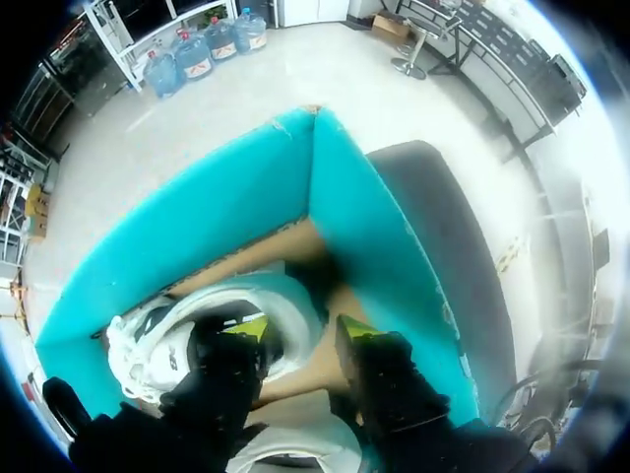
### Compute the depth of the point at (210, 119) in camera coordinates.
approximately 44.5 inches

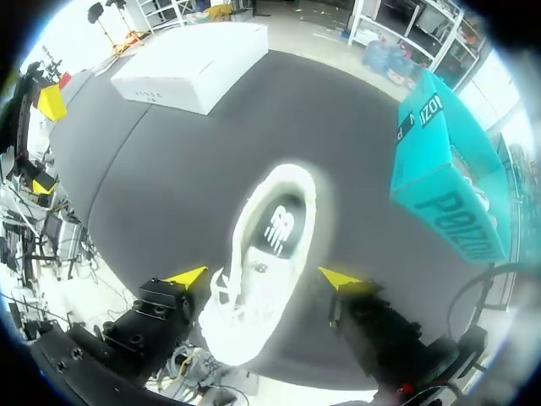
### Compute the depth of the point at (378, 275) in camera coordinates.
approximately 9.5 inches

